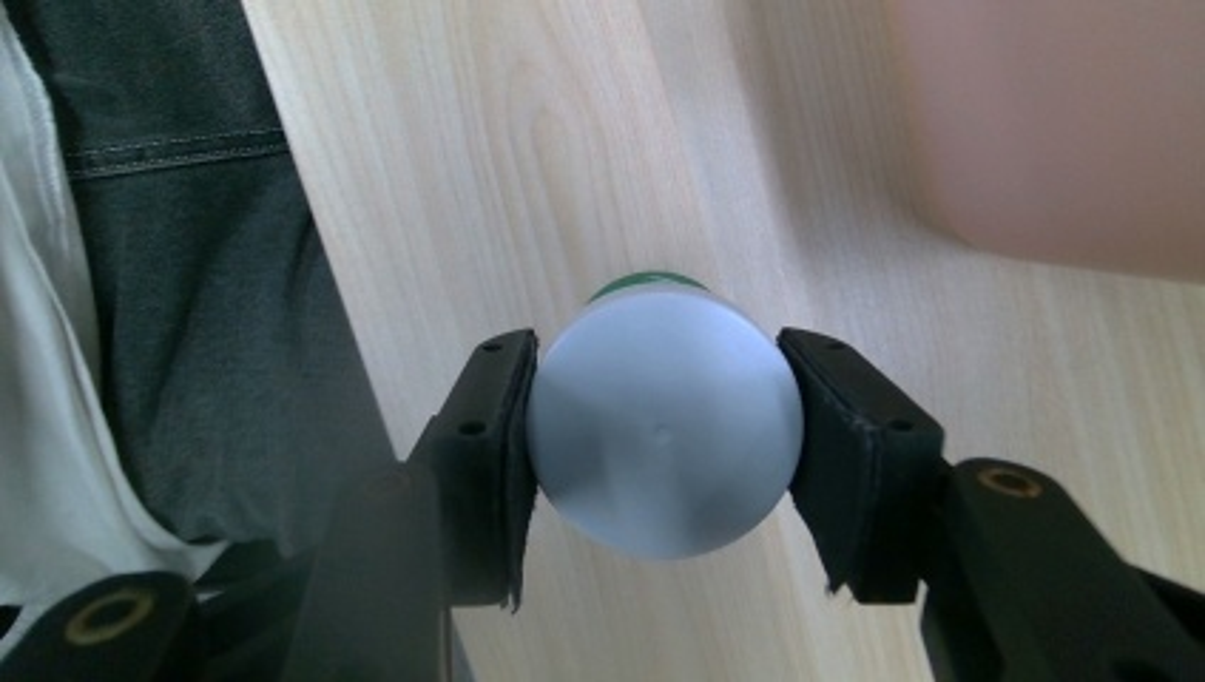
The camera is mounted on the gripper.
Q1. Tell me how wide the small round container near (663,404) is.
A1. 37 millimeters or so.

